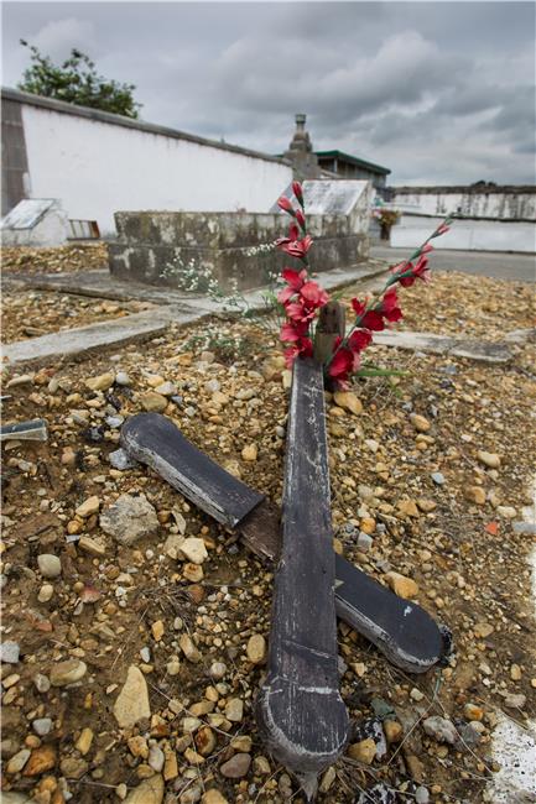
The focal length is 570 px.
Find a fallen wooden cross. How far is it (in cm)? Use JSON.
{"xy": [305, 600], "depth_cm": 70.5}
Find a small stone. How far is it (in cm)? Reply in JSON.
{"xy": [133, 699], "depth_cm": 66.7}
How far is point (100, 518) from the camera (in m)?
0.824
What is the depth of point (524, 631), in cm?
83.6
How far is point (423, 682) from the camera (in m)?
0.756
